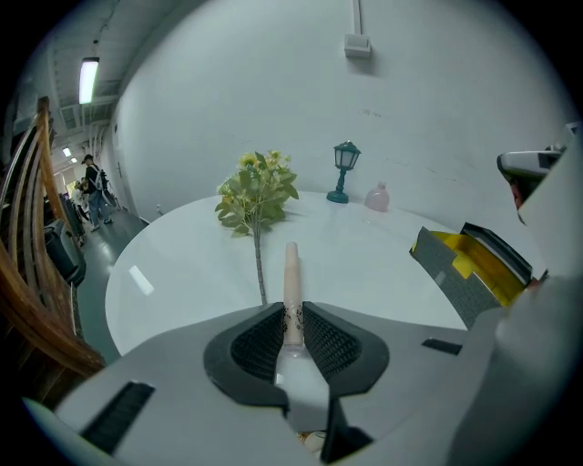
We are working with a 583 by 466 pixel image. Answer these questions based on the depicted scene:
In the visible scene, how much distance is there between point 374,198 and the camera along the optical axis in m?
0.392

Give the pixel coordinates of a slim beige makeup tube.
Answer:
(292, 272)

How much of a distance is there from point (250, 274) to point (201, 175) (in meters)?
0.856

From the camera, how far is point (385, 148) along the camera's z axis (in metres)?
0.380

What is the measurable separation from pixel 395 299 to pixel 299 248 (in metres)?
0.151

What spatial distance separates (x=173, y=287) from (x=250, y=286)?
9.8 centimetres

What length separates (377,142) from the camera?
0.380 m

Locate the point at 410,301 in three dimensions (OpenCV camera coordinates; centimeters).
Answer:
(14.9, 8.5, 12.9)

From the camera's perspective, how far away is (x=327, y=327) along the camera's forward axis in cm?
7.4

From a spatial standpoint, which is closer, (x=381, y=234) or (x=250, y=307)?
(x=250, y=307)

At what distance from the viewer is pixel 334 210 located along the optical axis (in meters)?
0.358

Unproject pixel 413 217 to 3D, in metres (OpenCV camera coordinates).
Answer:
(0.435, -0.061, 0.394)

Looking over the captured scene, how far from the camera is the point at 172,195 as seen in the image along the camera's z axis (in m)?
0.934

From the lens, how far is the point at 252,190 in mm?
234

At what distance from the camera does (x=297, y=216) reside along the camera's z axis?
31.0 centimetres

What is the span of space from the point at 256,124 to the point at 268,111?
2.94 inches

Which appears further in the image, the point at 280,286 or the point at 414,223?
the point at 414,223
